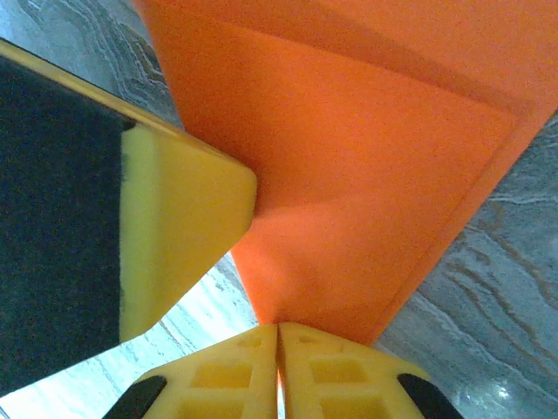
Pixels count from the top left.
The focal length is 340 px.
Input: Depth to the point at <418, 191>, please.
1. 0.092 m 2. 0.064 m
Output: 2
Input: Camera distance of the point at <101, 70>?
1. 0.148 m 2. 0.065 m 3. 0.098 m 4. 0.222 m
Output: 3
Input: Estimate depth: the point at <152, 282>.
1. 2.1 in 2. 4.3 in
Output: 1
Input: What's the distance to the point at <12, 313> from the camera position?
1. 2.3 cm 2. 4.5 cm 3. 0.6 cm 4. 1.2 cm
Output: 2
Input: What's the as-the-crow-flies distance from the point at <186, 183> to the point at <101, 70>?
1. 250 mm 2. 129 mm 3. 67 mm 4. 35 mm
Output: 3
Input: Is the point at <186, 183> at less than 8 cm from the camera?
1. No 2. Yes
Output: 2
